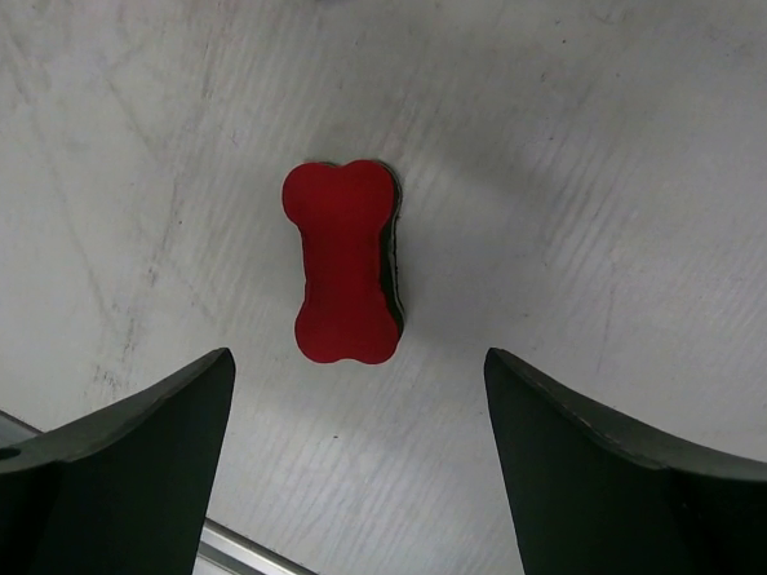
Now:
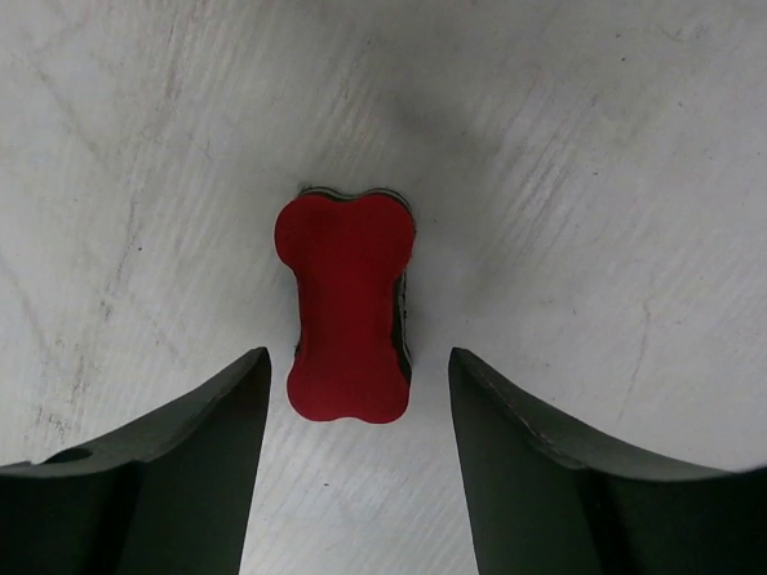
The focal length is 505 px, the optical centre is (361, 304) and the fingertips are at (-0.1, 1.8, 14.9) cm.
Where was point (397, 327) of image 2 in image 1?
[386, 276]
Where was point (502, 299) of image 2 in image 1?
[481, 254]
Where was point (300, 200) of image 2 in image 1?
[302, 167]
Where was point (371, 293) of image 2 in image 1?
[360, 243]
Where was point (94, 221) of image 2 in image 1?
[146, 201]
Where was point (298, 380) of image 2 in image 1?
[304, 325]
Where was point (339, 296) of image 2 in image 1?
[334, 246]
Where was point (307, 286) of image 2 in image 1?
[309, 239]
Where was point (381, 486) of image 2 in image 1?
[385, 438]
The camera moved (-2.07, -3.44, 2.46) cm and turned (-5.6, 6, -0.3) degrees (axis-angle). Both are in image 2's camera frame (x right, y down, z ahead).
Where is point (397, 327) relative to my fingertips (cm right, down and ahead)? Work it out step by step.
In image 1: (386, 276)
Lens distortion: small
With the camera's turn undone = (386, 276) rotated by (5.6, -6, 0.3) degrees = (333, 226)
Disparity in y = 226 - 327 = -101 px
Pixels from centre = 226 - 304 = -78 px
Depth = (focal length · move down - pixels from centre · move ahead) / disparity = (505 · (-3.44) - (-78) · 2.46) / (-101) = (-1737.2 - (-191.88)) / (-101) = -1545.32 / (-101) = 15.3 cm
Right of the camera = (x - centre x) · depth / focal length = (397 - 361) · 15.3 / 505 = 1.1 cm
Down from the camera = (y - centre y) · depth / focal length = (327 - 304) · 15.3 / 505 = 0.7 cm
From the fingertips = (right, down, depth) - fingertips = (1.1, 0.7, 15.3) - (-0.1, 1.8, 14.9) = (1.2, -1.1, 0.4) cm
Between the fingers? maybe
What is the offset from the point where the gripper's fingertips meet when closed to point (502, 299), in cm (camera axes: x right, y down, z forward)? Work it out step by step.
In image 1: (481, 254)
Lens distortion: small
With the camera's turn undone = (481, 254) rotated by (5.6, -6, 0.3) degrees = (428, 205)
Disparity in y = 205 - 299 = -94 px
Pixels from centre = 205 - 304 = -99 px
Depth = (focal length · move down - pixels from centre · move ahead) / disparity = (505 · (-3.44) - (-99) · 2.46) / (-94) = (-1737.2 - (-243.54)) / (-94) = -1493.66 / (-94) = 15.9 cm
Right of the camera = (x - centre x) · depth / focal length = (502 - 361) · 15.9 / 505 = 4.4 cm
Down from the camera = (y - centre y) · depth / focal length = (299 - 304) · 15.9 / 505 = -0.2 cm
From the fingertips = (right, down, depth) - fingertips = (4.4, -0.2, 15.9) - (-0.1, 1.8, 14.9) = (4.5, -2.0, 1.0) cm
Between the fingers? no
